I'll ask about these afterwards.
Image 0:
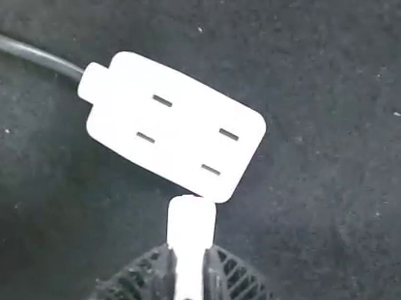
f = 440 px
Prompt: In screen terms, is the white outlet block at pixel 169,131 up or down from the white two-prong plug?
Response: up

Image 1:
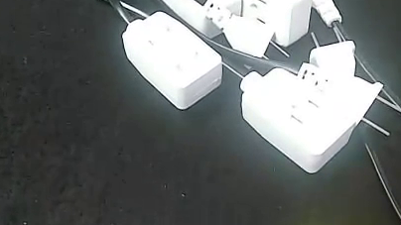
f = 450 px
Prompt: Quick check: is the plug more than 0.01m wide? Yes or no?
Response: yes

